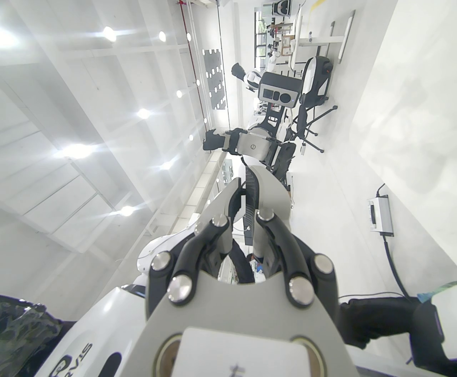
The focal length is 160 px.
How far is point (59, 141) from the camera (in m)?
2.822
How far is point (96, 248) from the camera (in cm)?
332.5
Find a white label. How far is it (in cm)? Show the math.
Position in the image: (207, 352)
Opposite edges: (178, 352), (306, 352)
Size in pixels = 306 − 178 = 128 px
Physical size ≈ 3.6 cm
Distance from the camera = focal length × physical size ÷ size in pixels = 160 × 3.6 ÷ 128 = 4.5 cm
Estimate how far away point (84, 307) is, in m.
3.189
